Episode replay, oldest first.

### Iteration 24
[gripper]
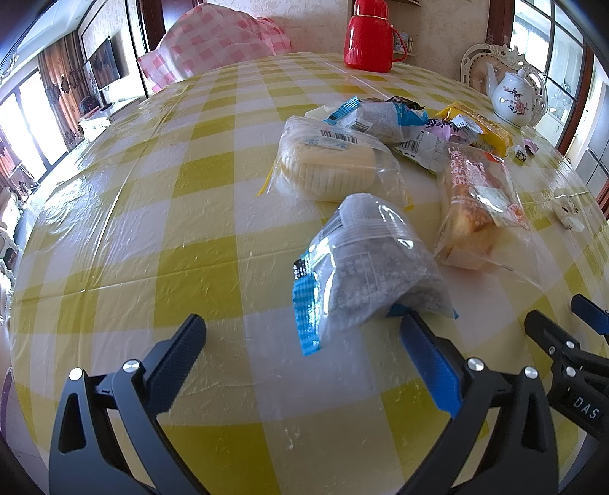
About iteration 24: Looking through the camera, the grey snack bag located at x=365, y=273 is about 0.090 m away.
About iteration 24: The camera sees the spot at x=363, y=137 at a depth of 0.151 m.

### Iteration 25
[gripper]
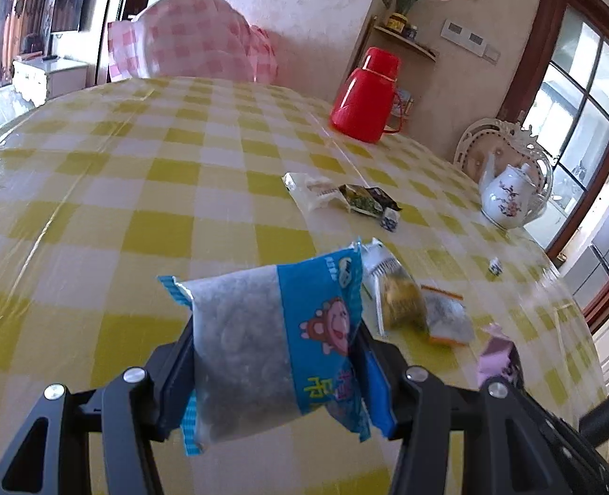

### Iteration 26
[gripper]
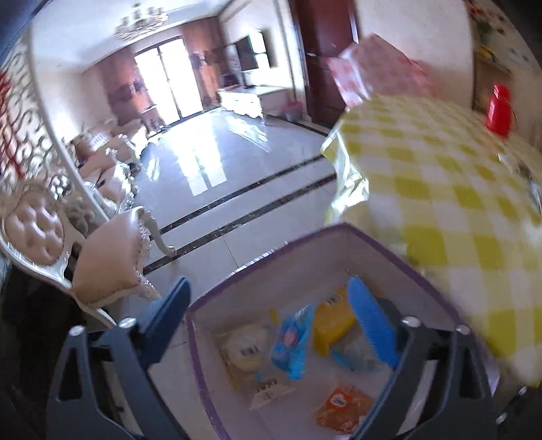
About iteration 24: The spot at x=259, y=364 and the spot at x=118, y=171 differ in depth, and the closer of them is the spot at x=259, y=364.
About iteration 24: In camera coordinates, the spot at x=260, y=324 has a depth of 0.115 m.

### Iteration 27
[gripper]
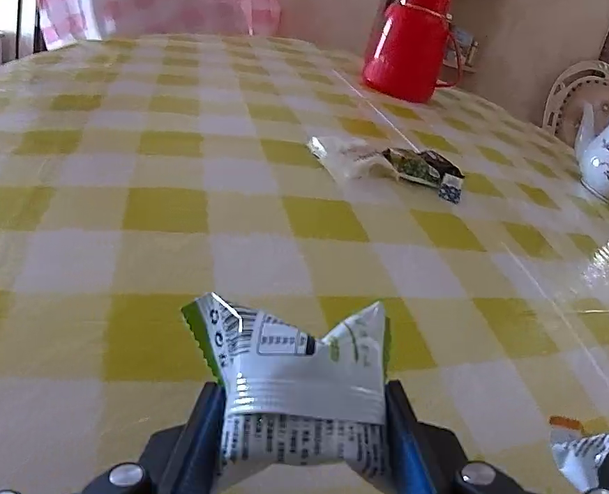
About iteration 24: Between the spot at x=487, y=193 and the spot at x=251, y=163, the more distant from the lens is the spot at x=251, y=163.
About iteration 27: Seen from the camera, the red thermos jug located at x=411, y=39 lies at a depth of 0.667 m.

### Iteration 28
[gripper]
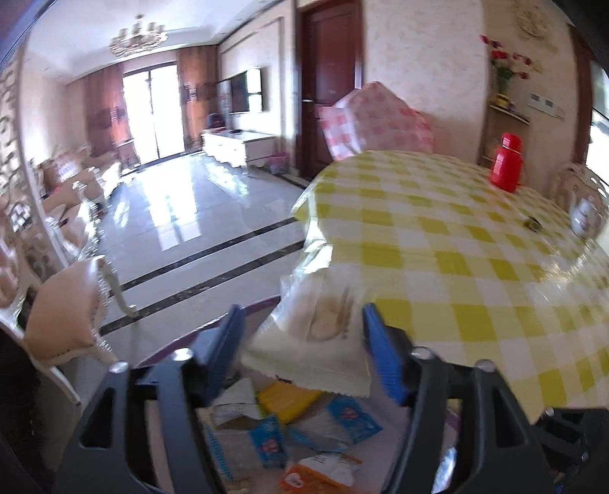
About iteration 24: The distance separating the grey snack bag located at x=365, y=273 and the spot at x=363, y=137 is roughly 0.110 m.

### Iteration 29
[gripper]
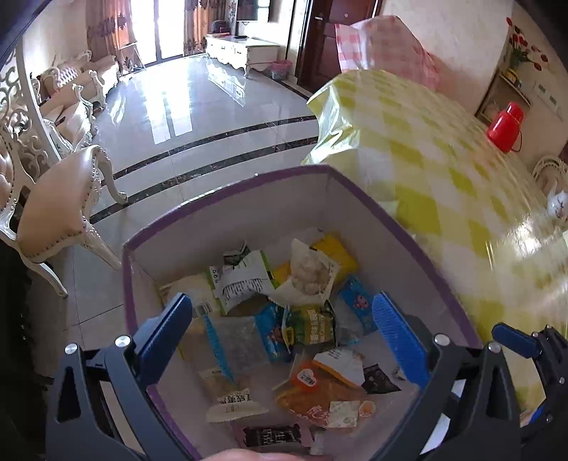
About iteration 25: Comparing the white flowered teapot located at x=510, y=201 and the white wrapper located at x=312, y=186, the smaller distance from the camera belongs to the white wrapper.
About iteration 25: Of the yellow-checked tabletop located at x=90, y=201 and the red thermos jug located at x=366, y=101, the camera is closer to the yellow-checked tabletop.
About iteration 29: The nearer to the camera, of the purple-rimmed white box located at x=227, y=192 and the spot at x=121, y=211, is the purple-rimmed white box located at x=227, y=192.
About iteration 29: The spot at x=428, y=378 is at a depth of 0.050 m.
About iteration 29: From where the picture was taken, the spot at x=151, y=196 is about 1.129 m away.
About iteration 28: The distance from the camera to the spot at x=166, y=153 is 4.038 m.
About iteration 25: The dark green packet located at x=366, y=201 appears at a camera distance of 0.355 m.
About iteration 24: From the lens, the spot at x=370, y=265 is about 0.091 m away.
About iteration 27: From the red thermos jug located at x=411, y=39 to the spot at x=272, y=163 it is 0.463 m.
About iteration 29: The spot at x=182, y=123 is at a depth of 1.608 m.
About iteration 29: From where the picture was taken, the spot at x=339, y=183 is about 0.242 m away.
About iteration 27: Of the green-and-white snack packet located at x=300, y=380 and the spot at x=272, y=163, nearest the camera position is the green-and-white snack packet located at x=300, y=380.
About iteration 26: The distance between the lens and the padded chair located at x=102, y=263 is 0.709 m.
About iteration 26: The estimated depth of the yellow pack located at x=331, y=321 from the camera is 0.241 m.
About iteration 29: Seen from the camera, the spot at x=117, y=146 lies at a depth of 1.385 m.
